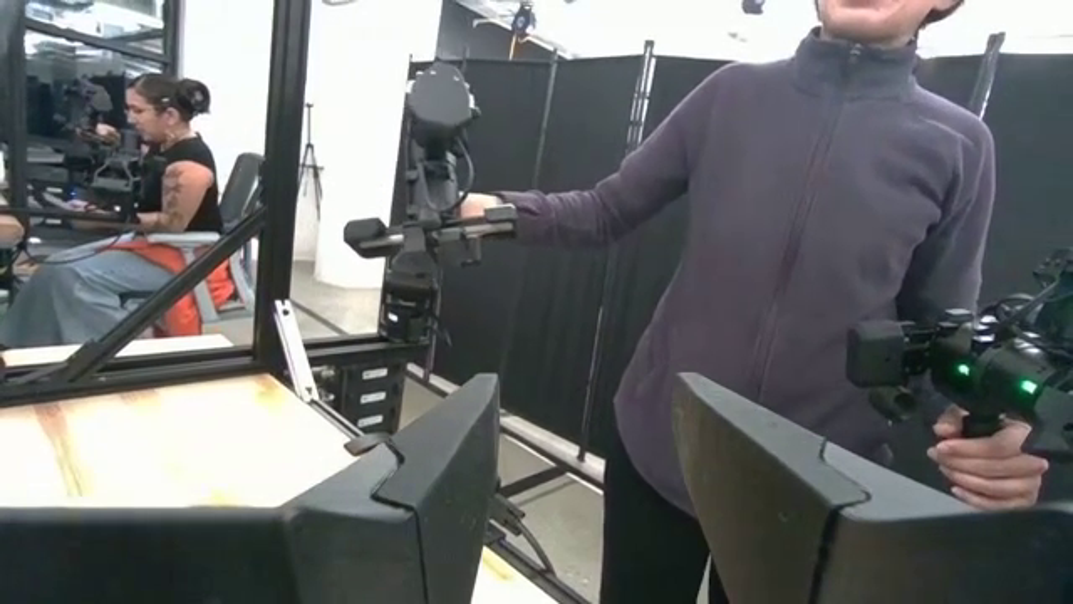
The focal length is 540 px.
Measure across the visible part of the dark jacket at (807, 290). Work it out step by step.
Real size ≈ 45.9 cm
Edge pixels: (702, 83), (883, 440)
Size in pixels = √((883 - 702)² + (440 - 83)²) = 400 px
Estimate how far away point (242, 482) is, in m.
0.523
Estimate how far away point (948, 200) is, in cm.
54.6
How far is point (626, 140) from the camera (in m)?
2.001
